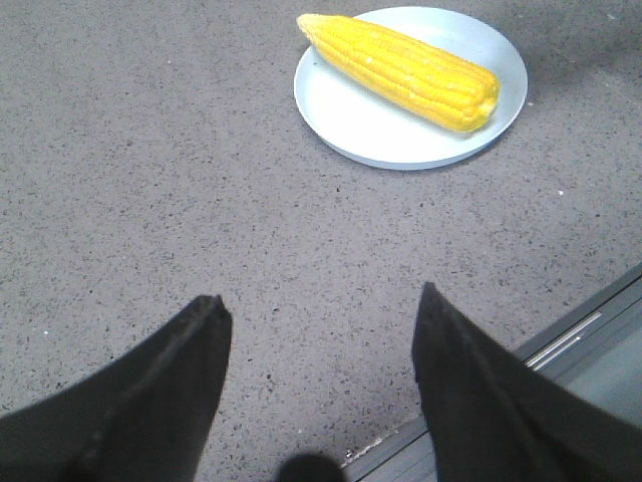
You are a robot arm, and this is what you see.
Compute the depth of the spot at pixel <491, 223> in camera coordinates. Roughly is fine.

33 cm.

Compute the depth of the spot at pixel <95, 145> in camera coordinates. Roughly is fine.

41 cm.

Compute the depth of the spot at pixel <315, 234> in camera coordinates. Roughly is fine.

34 cm.

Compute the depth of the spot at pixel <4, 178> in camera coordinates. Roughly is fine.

40 cm.

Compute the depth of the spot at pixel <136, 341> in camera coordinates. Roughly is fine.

31 cm.

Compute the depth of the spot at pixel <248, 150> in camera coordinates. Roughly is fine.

39 cm.

